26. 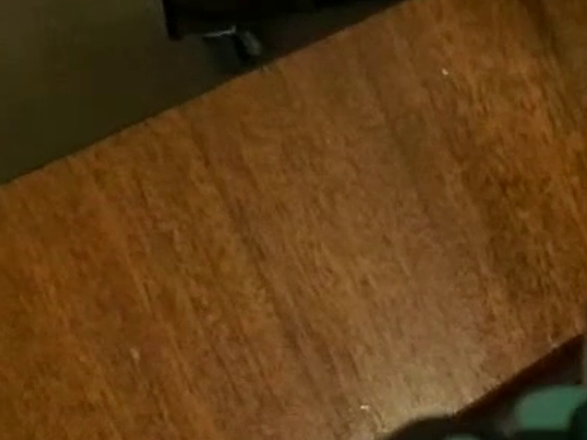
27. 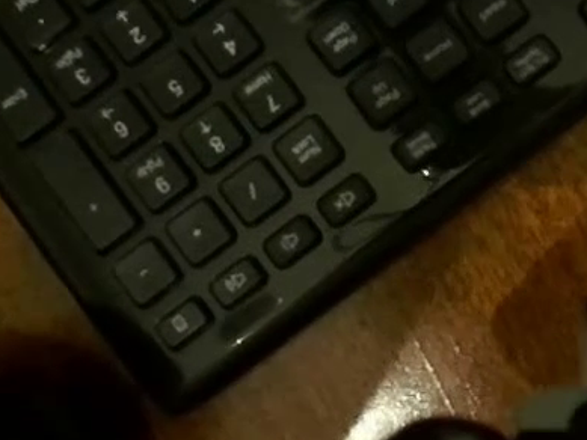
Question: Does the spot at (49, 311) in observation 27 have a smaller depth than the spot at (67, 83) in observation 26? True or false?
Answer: True

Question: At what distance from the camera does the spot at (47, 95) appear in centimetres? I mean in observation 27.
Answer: Approx. 32.9 centimetres

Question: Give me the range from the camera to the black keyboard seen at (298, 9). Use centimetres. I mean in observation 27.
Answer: Approx. 31.7 centimetres

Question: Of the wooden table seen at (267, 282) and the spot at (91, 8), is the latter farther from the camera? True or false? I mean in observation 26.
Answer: True

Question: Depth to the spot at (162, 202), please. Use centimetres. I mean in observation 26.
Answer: Approx. 38.1 centimetres

